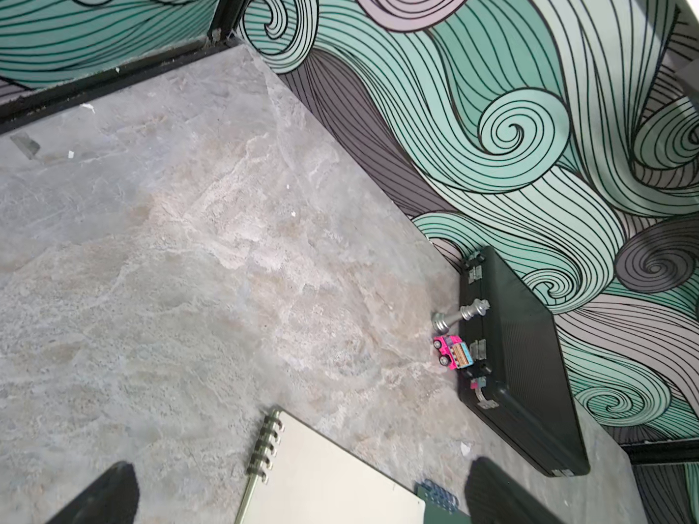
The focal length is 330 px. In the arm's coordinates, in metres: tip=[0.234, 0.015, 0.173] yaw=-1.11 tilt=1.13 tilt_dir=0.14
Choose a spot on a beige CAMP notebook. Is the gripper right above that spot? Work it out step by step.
Beige CAMP notebook: pixel (325, 515)
Where the gripper would land: (155, 492)
Error right in the picture ~ 0.140 m
Error up in the picture ~ -0.013 m
Picture right, in the arm's axes = (cos(yaw), sin(yaw)) = (cos(-1.11), sin(-1.11)) = (0.445, -0.896)
Picture up, in the arm's axes = (-sin(yaw), cos(yaw)) = (0.896, 0.445)
Move = error right * picture right + error up * picture up = 0.140 * (0.445, -0.896) + (-0.013) * (0.896, 0.445) = (0.051, -0.131) m
Goal = tip + move = (0.234, 0.015) + (0.051, -0.131) = (0.285, -0.116) m
Length of the move = sqrt(0.051**2 + (-0.131)**2) = 0.141 m
Lined up (within 0.02 m)? 0.141 >= 0.02, so no
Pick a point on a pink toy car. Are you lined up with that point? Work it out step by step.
Pink toy car: pixel (456, 357)
Where the gripper would land: (155, 492)
Error right in the picture ~ 0.352 m
Error up in the picture ~ 0.152 m
Picture right, in the arm's axes = (cos(yaw), sin(yaw)) = (cos(-1.11), sin(-1.11)) = (0.445, -0.896)
Picture up, in the arm's axes = (-sin(yaw), cos(yaw)) = (0.896, 0.445)
Move = error right * picture right + error up * picture up = 0.352 * (0.445, -0.896) + 0.152 * (0.896, 0.445) = (0.293, -0.248) m
Goal = tip + move = (0.234, 0.015) + (0.293, -0.248) = (0.527, -0.233) m
Length of the move = sqrt(0.293**2 + (-0.248)**2) = 0.384 m
Lined up (within 0.02 m)? 0.384 >= 0.02, so no
